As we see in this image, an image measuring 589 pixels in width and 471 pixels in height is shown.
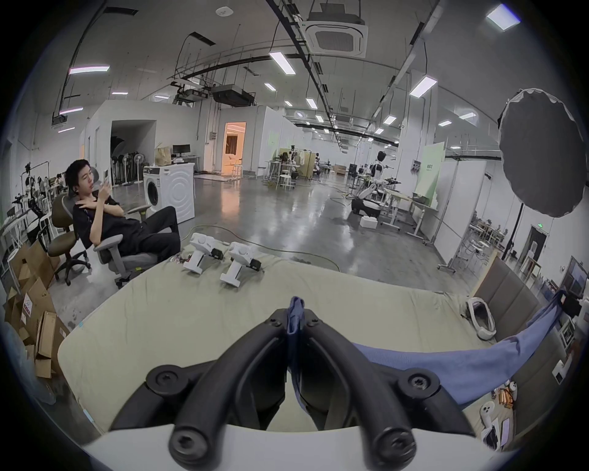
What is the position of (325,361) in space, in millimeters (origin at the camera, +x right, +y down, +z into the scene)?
(14, 55, 63)

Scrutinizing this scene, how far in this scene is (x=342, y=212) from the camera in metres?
3.899

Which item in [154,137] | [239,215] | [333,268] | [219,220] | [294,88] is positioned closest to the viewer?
[333,268]

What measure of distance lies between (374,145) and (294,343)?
7508mm

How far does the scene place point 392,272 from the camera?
188.2 centimetres

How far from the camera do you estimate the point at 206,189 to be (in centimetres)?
416.2

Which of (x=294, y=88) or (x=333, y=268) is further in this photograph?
(x=294, y=88)

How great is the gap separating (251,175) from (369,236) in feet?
17.658

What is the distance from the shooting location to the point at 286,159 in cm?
588.8

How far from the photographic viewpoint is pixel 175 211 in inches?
50.54

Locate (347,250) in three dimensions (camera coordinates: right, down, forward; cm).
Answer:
(70.2, 18.2, 224.5)

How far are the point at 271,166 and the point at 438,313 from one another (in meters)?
6.737

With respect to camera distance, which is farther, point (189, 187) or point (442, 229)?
point (442, 229)

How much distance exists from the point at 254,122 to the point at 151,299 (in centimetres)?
715.5

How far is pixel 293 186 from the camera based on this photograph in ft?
18.118

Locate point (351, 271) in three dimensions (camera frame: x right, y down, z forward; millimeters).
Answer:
(617, 377, 1796)

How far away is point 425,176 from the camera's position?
3.066 meters

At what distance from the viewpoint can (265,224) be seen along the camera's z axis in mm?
2601

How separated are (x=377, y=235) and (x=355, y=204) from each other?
117.4 cm

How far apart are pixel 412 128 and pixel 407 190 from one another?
212.1cm

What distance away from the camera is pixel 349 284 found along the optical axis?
857 mm

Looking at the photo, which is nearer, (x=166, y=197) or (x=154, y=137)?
(x=166, y=197)

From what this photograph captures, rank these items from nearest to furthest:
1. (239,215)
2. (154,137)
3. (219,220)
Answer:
(219,220) → (239,215) → (154,137)
